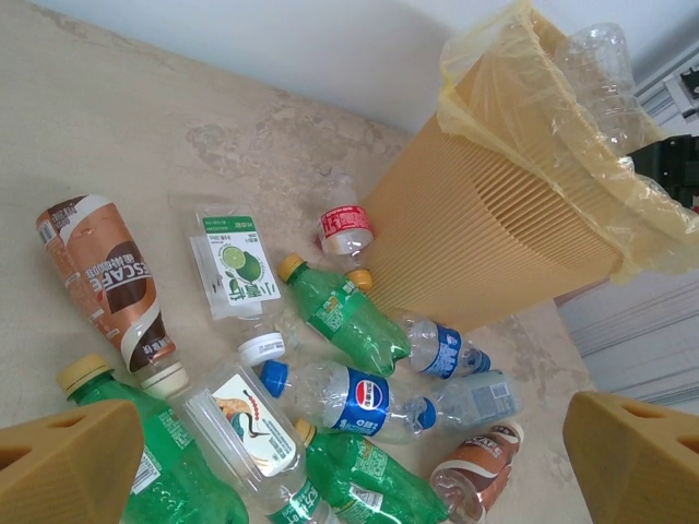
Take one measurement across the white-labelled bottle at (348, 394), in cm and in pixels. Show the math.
Real size ~ 5.4 cm
Opposite edges: (337, 429), (356, 370)
Size in pixels = sqrt((356 - 337)**2 + (429 - 370)**2) = 62 px
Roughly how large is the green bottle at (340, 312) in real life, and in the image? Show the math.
Real size ~ 15.6 cm
Opposite edges: (285, 259), (394, 365)
Size in pixels = sqrt((394 - 285)**2 + (365 - 259)**2) = 152 px
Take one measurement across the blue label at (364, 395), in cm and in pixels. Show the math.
Real size ~ 5.1 cm
Opposite edges: (356, 433), (370, 375)
Size in pixels = sqrt((370 - 356)**2 + (433 - 375)**2) = 60 px
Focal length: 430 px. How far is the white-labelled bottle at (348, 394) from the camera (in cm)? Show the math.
Distance = focal length * real size / size in pixels = 430 * 5.4 / 62 = 37.5 cm
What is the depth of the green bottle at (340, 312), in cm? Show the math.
Distance = focal length * real size / size in pixels = 430 * 15.6 / 152 = 44.1 cm
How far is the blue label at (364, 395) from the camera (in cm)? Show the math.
Distance = focal length * real size / size in pixels = 430 * 5.1 / 60 = 36.5 cm
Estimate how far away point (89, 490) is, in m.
0.08
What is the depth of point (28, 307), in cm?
31.8
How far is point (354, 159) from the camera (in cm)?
65.8
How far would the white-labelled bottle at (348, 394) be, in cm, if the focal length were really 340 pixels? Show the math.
Distance = focal length * real size / size in pixels = 340 * 5.4 / 62 = 29.6 cm
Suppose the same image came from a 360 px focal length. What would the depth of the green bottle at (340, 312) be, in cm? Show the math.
Distance = focal length * real size / size in pixels = 360 * 15.6 / 152 = 36.9 cm
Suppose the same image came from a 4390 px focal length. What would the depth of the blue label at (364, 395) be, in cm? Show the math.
Distance = focal length * real size / size in pixels = 4390 * 5.1 / 60 = 373.1 cm
